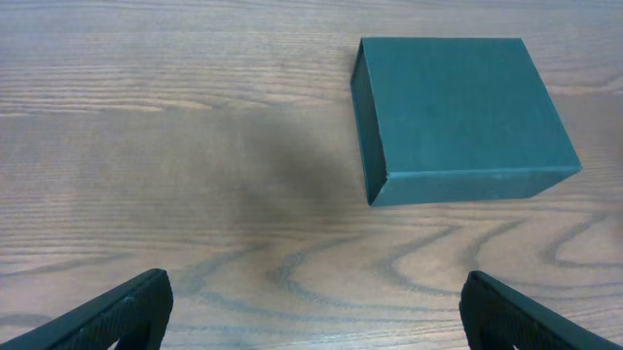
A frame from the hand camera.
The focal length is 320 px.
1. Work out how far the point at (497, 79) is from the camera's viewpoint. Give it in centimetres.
35.3 cm
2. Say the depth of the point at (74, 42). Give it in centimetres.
43.9 cm
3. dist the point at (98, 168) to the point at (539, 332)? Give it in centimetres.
42.1 cm
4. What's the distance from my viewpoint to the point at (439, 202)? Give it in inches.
14.7 in
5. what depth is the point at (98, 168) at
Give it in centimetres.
36.2 cm
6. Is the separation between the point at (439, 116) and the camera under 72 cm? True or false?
true
